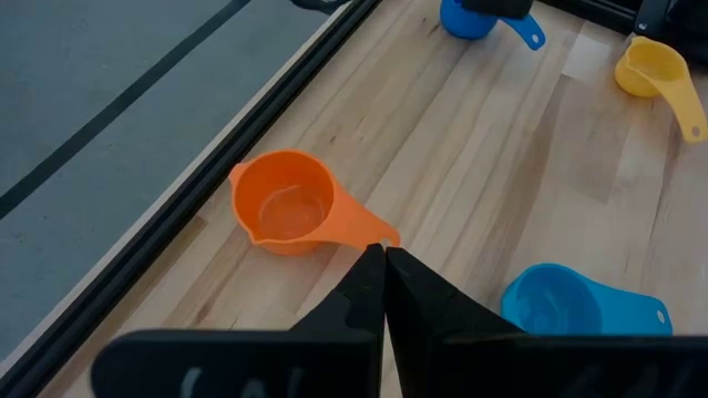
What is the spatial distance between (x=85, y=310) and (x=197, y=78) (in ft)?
4.786

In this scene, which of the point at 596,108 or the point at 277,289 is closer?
the point at 277,289

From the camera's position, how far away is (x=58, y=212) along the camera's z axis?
4.088 ft

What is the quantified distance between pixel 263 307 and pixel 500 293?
0.208 metres

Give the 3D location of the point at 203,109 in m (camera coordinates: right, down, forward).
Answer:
(-0.615, -0.366, 1.466)

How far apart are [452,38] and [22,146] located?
1649 millimetres

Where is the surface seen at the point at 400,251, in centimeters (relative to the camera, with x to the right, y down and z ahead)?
(1.3, 1.4, 9.6)

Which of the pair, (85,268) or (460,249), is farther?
(85,268)

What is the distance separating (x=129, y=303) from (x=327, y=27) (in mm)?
363

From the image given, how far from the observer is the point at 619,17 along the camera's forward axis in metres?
0.467

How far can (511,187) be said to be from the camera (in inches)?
14.35

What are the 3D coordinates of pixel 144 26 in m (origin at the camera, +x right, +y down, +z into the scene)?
(-0.973, -0.803, 1.663)

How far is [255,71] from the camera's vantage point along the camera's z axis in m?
1.565

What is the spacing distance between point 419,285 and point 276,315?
0.253 m

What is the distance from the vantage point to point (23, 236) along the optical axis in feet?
3.951

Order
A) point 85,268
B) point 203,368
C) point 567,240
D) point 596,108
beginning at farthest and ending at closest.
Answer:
point 85,268 → point 596,108 → point 567,240 → point 203,368

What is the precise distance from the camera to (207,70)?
1.557 metres

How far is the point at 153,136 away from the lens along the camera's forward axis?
139.6 centimetres

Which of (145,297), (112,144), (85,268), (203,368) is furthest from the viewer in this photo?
(112,144)

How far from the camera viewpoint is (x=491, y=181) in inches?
14.48

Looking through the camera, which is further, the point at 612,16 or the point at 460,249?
the point at 612,16

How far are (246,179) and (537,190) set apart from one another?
0.940 ft

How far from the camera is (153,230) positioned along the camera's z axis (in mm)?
316
